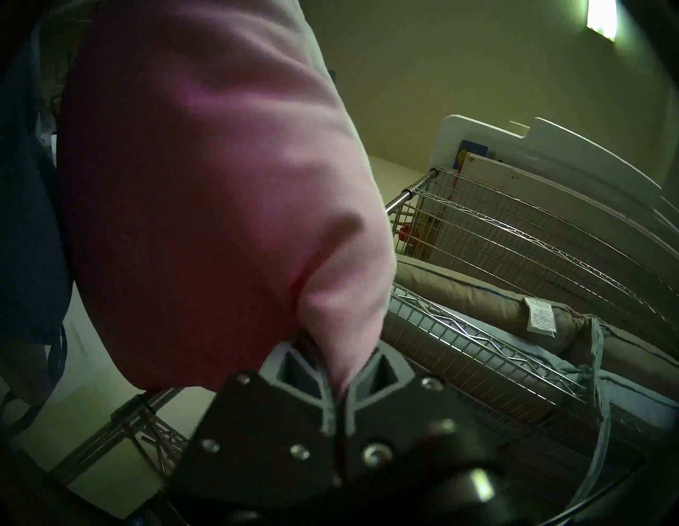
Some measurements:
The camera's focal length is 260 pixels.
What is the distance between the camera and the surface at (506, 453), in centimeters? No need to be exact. 47 centimeters
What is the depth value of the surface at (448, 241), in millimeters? 960 millimeters
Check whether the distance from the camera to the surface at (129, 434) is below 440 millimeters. yes
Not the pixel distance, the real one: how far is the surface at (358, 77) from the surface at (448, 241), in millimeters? 1835 millimeters
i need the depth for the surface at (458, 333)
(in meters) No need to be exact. 0.37 meters
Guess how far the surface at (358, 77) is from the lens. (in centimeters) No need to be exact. 204 centimeters
